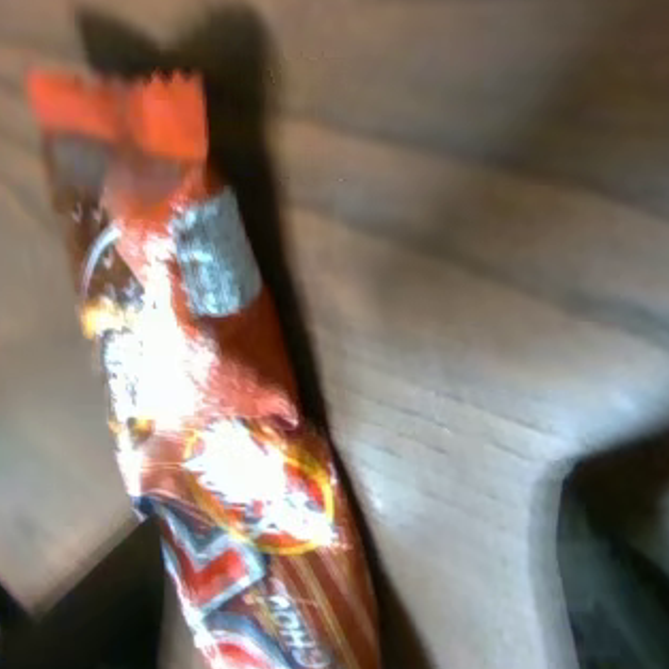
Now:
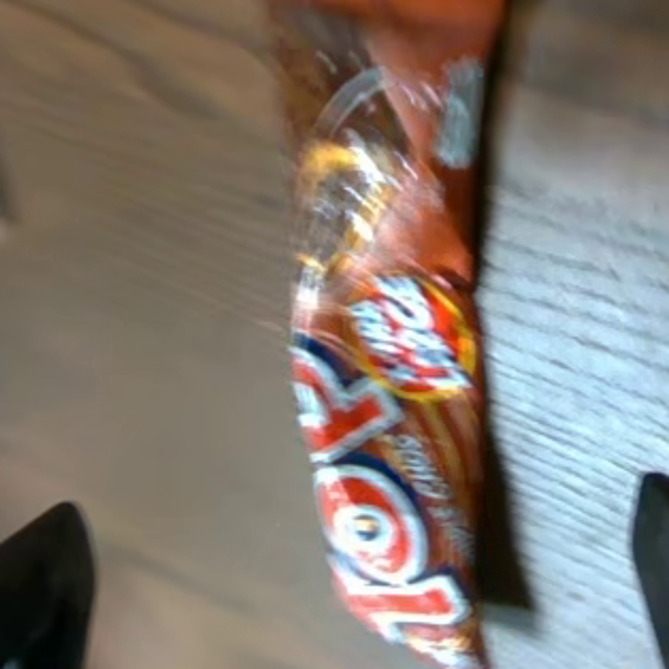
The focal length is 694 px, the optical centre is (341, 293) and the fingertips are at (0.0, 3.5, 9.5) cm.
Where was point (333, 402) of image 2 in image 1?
[192, 562]
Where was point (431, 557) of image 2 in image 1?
out of view
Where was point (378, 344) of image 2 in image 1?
[228, 497]
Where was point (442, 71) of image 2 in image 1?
[162, 217]
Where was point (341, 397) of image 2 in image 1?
[199, 557]
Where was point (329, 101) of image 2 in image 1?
[83, 259]
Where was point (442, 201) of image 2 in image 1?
[214, 354]
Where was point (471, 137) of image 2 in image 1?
[236, 276]
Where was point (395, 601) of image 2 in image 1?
out of view
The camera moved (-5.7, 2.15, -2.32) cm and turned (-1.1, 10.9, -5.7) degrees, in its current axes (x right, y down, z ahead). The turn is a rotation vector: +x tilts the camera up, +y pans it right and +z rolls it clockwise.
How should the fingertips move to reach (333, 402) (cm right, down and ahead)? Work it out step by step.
Match in image 1: (192, 562)
Lens distortion: small
Corrected for the turn = (192, 562) rotated by (1.1, -10.9, 5.7) degrees = (20, 540)
Parallax in x = 20 − 333 = -313 px
Pixels from centre = 20 − 341 = -321 px
Depth = (focal length × move right − pixels from centre × move ahead) ÷ parallax = (694 × (-5.7) − (-321) × (-2.32)) ÷ (-313) = (-3955.8 − 744.72) ÷ (-313) = -4700.52 ÷ (-313) = 15.0 cm
Right of the camera = (x − centre x) × depth ÷ focal length = (333 − 341) × 15.0 ÷ 694 = -0.2 cm
Down from the camera = (y − centre y) × depth ÷ focal length = (402 − 293) × 15.0 ÷ 694 = 2.4 cm
Offset = (right, down, depth) − fingertips = (-0.2, 2.4, 15.0) − (0.0, 3.5, 9.5) = (-0.2, -1.1, 5.5) cm
Would closing now pinch that exact spot? no
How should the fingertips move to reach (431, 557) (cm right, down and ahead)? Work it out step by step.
Match in image 1: out of view, so can't triangulate
Estimated depth ≈ 15.4 cm
Right of the camera = (x − centre x) × depth ÷ focal length = (431 − 341) × 15.4 ÷ 694 = 2.0 cm
Down from the camera = (y − centre y) × depth ÷ focal length = (557 − 293) × 15.4 ÷ 694 = 5.9 cm
Offset = (right, down, depth) − fingertips = (2.0, 5.9, 15.4) − (0.0, 3.5, 9.5) = (2.0, 2.4, 5.9) cm
Would closing now pinch that exact spot? no
